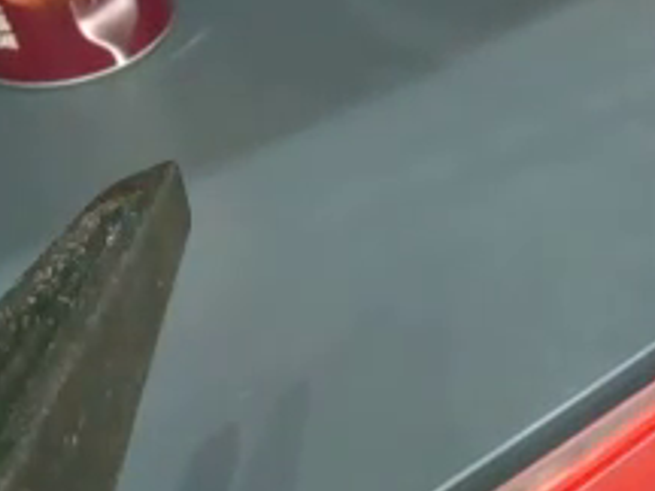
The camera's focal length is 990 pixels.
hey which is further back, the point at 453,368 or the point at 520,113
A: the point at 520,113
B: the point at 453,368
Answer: A
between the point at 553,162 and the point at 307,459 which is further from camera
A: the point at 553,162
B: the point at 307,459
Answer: A
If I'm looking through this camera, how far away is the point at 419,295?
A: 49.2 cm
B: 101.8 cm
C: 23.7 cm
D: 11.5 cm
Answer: C
